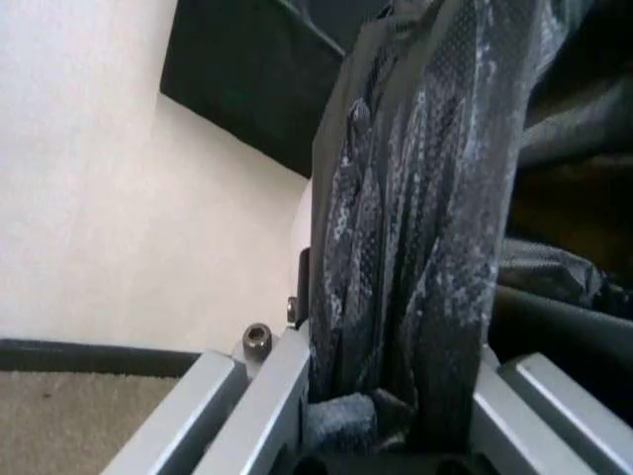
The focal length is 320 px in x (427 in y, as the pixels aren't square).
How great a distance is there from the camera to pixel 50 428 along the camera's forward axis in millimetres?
465

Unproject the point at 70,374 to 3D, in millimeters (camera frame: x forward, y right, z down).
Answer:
(516, -399, 162)

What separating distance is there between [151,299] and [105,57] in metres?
0.281

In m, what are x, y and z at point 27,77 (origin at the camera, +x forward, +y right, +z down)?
(0.304, -0.278, -0.119)

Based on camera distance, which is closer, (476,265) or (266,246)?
(476,265)

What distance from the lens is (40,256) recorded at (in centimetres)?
40.4

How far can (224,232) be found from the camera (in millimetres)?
475

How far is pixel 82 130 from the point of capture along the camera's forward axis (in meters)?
0.343

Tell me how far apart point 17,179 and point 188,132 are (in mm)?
186

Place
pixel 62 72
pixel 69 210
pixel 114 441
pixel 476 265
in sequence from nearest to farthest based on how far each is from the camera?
1. pixel 476 265
2. pixel 62 72
3. pixel 69 210
4. pixel 114 441

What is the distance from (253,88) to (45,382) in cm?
47.8

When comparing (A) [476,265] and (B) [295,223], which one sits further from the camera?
(B) [295,223]

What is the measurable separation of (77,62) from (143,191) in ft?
0.413

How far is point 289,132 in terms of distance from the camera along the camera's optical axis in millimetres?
381

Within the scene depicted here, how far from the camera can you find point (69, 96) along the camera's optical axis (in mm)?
323

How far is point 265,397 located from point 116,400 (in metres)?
0.591

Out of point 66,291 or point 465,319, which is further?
point 66,291

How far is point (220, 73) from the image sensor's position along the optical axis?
33.3cm

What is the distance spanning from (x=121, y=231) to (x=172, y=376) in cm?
27.1

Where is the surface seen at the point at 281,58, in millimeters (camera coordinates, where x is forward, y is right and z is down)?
(337, -36, -145)

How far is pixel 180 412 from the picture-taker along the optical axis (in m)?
0.068

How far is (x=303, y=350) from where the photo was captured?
8.3cm

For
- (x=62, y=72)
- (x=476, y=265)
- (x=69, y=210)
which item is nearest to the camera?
(x=476, y=265)
